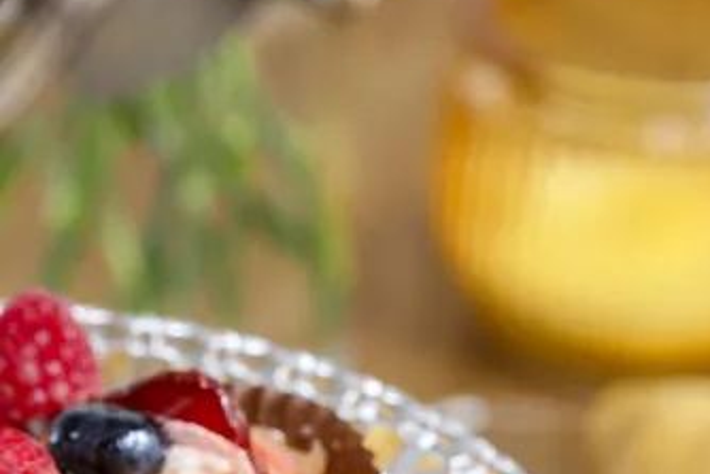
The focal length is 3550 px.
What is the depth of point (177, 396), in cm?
45.1
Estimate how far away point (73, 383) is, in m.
0.455
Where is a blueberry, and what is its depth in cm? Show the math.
Location: (107, 449)
Edge pixels: (52, 438), (164, 458)
Apparent size = sqrt((164 - 52)**2 + (458 - 438)**2) = 114 px
Real size ~ 1.4 cm
Depth = focal length * real size / apparent size = 3550 * 1.4 / 114 = 43.6 cm
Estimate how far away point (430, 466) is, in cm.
47.4
